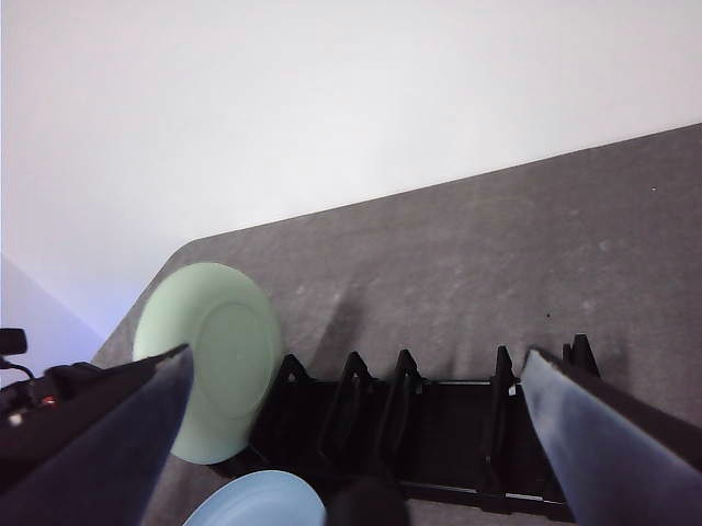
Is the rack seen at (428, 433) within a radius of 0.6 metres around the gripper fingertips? Yes
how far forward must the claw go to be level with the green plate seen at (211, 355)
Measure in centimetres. 26.0 centimetres
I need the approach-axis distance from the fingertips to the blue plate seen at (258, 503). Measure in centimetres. 26.5 centimetres
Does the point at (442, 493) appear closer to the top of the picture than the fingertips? No
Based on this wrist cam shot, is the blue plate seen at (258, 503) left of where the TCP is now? Yes
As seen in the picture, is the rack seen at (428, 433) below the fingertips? Yes
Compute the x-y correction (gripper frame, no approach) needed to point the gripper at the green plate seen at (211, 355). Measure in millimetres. Left 130 millimetres; down 162 millimetres
